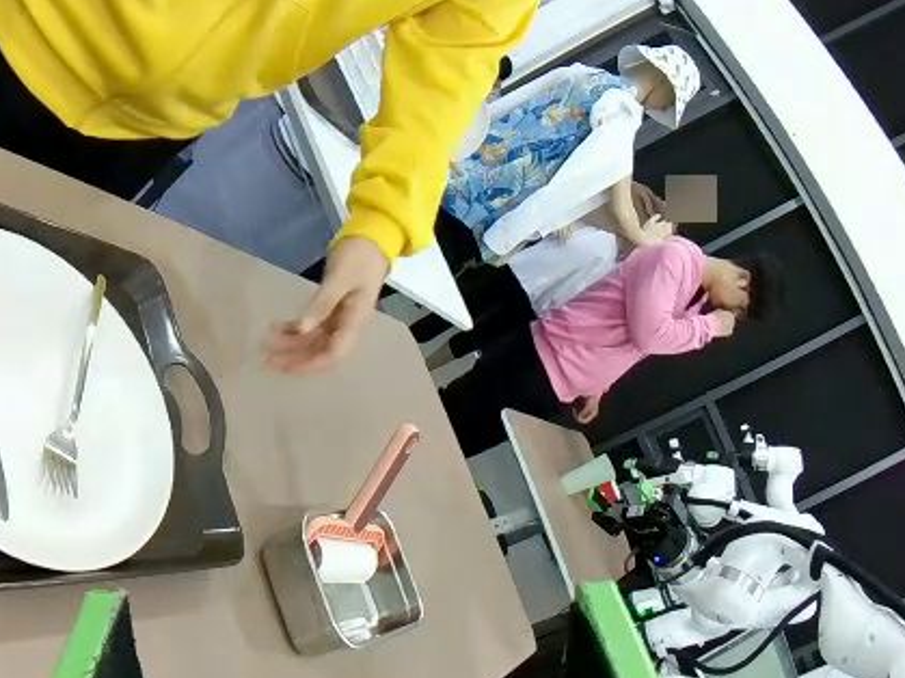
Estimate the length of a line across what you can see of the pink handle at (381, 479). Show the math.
True span ~ 10.7 cm
Opposite edges: (352, 525), (416, 425)
Span in pixels = sqrt((416 - 352)**2 + (525 - 425)**2) = 119 px
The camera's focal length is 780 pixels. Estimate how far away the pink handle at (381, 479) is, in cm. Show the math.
Depth = focal length * true span / span in pixels = 780 * 10.7 / 119 = 70.1 cm
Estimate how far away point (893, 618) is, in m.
0.856
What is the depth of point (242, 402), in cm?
76.7
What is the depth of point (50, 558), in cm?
44.8
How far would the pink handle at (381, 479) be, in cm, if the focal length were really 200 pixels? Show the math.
Depth = focal length * true span / span in pixels = 200 * 10.7 / 119 = 18.0 cm
